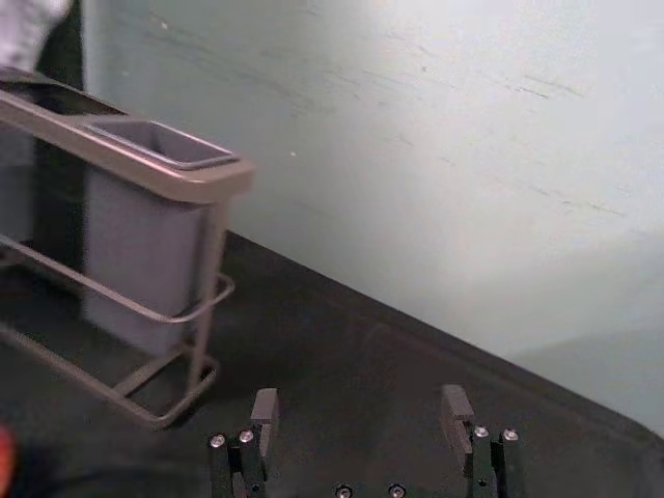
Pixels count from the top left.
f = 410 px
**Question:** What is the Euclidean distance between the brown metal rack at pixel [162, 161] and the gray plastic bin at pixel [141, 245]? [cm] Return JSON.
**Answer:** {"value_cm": 5.1}

